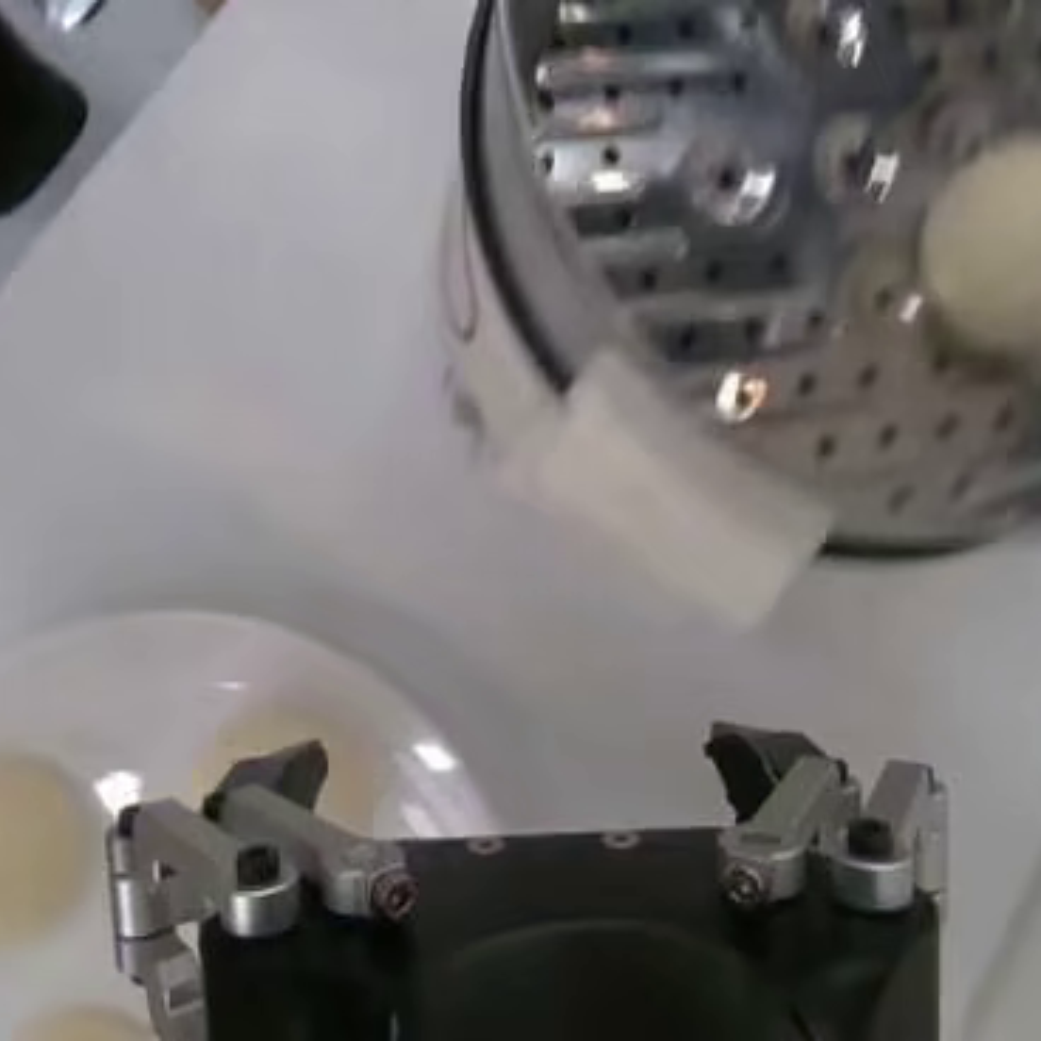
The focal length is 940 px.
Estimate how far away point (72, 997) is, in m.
0.410
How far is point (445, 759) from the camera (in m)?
0.434
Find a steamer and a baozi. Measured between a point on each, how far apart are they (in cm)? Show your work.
Steamer: pixel (691, 256), depth ≈ 33.3 cm
Baozi: pixel (1031, 244), depth ≈ 31.0 cm
Gap in the image plane ≈ 10.9 cm
Depth gap = 33.3 - 31.0 = 2.3 cm
Straight-line distance = sqrt(gap in the image plane^2 + depth gap^2) = sqrt(10.9^2 + 2.3^2) = 11.1 cm
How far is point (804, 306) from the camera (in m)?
0.338
